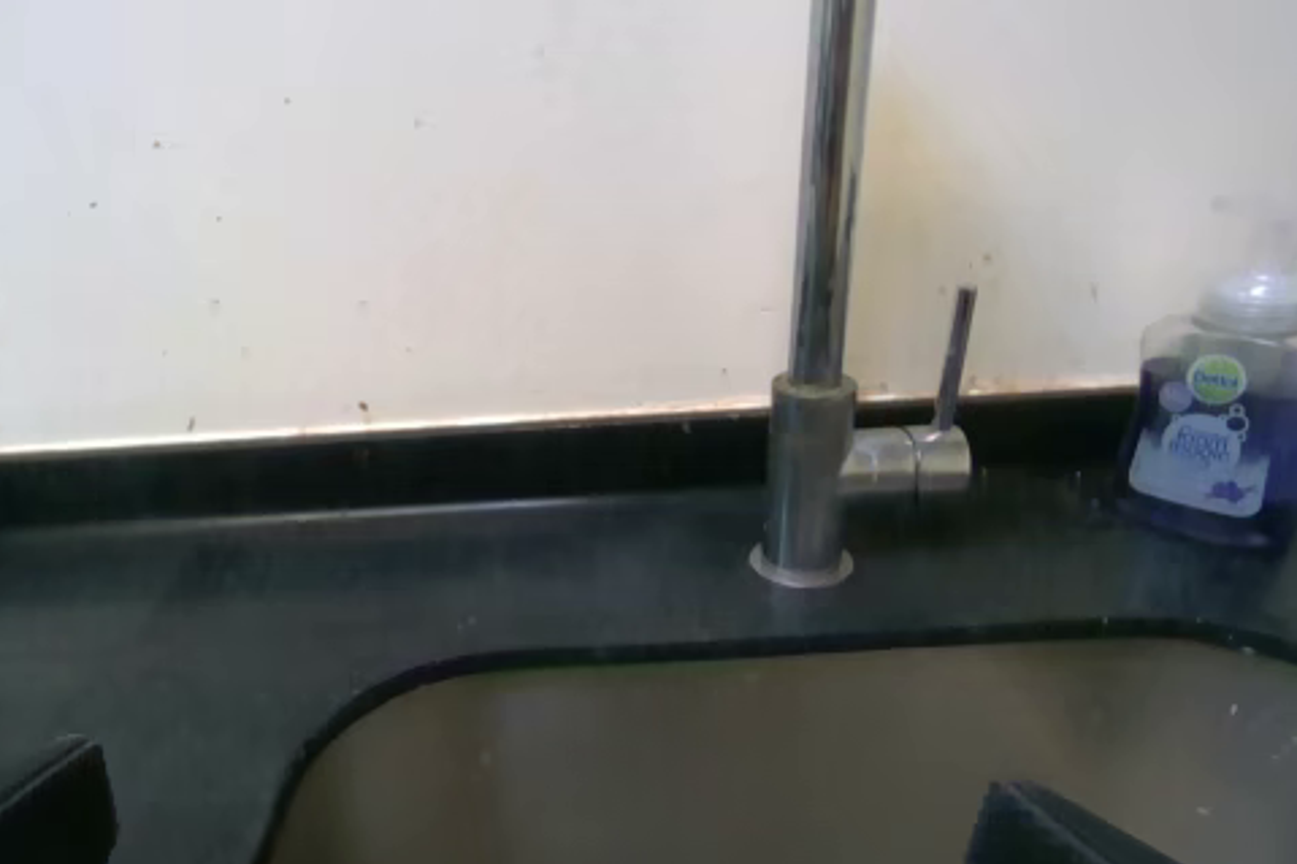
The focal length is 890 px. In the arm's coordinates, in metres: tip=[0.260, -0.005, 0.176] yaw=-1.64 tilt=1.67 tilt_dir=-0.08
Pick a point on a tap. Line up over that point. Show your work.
Tap: pixel (829, 299)
Where the gripper would land: below the picture
Gap right in the picture ≈ 0.102 m
Gap up in the picture ≈ 0.328 m
Picture right, in the arm's axes = (cos(yaw), sin(yaw)) = (cos(-1.64), sin(-1.64)) = (-0.069, -0.998)
Picture up, in the arm's axes = (-sin(yaw), cos(yaw)) = (0.998, -0.069)
Move = gap right × picture right + gap up × picture up = 0.102 × (-0.069, -0.998) + 0.328 × (0.998, -0.069) = (0.320, -0.124) m
Goal = tip + move = (0.260, -0.005) + (0.320, -0.124) = (0.580, -0.129) m
Length of the move = √(0.320² + (-0.124)²) = 0.343 m
Lined up to begin with (within 0.02 m)? 0.343 ≥ 0.02, so no
